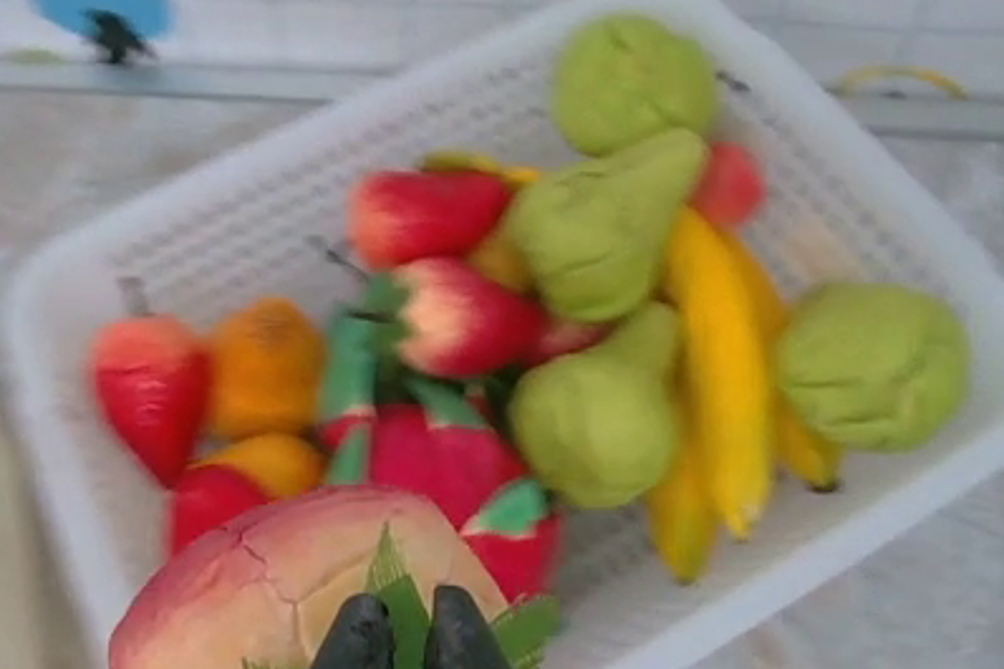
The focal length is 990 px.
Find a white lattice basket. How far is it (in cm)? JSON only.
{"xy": [51, 412], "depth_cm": 38.1}
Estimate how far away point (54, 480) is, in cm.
36.5
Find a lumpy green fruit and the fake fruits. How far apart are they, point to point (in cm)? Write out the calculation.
Lumpy green fruit: at (869, 367), depth ≈ 35.7 cm
Fake fruits: at (445, 321), depth ≈ 39.4 cm
Offset in the image plane ≈ 15.3 cm
Depth offset = 39.4 − 35.7 = 3.7 cm
Straight-line distance = √(offset in the image plane² + depth offset²) = √(15.3² + 3.7²) = 15.7 cm
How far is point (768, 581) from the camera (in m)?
0.323
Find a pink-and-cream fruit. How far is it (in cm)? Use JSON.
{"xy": [240, 650], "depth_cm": 10.2}
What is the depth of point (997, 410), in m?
0.351
